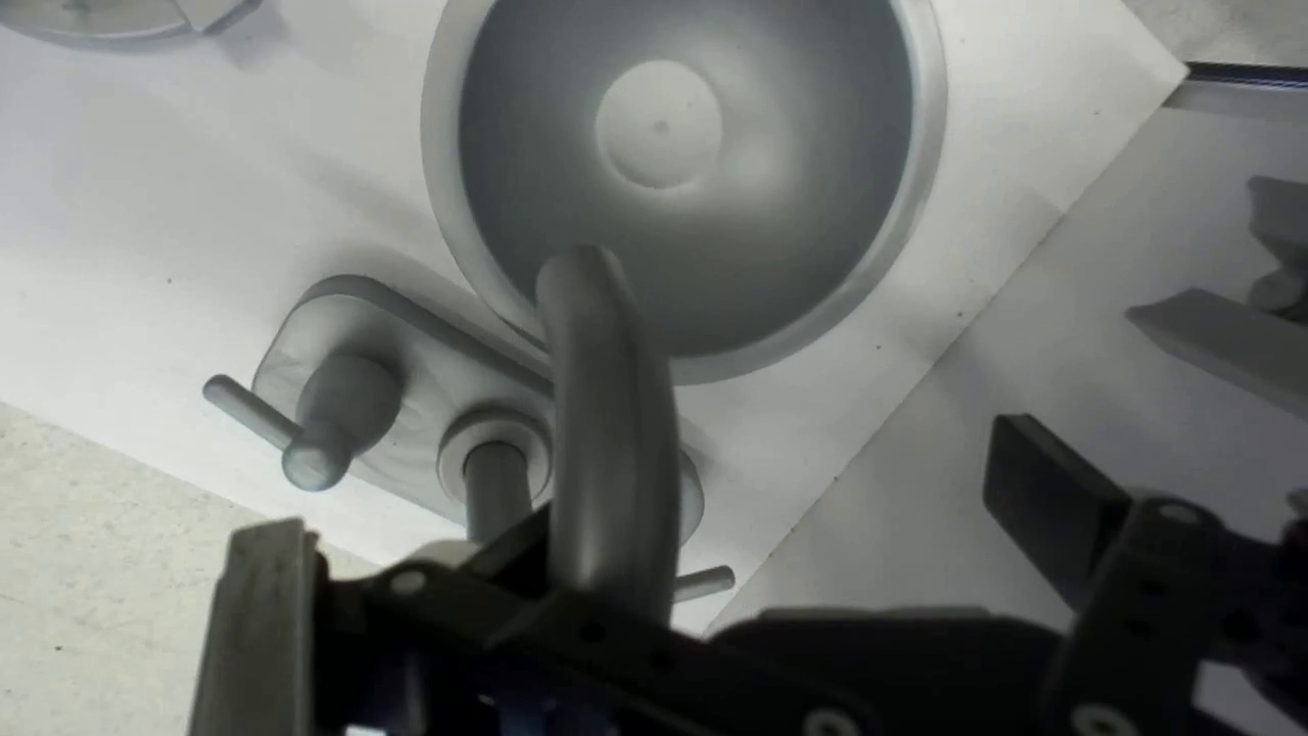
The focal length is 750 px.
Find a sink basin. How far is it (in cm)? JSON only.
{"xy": [697, 134], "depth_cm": 26.1}
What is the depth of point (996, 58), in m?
0.252
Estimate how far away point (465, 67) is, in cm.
22.5
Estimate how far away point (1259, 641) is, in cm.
11.5
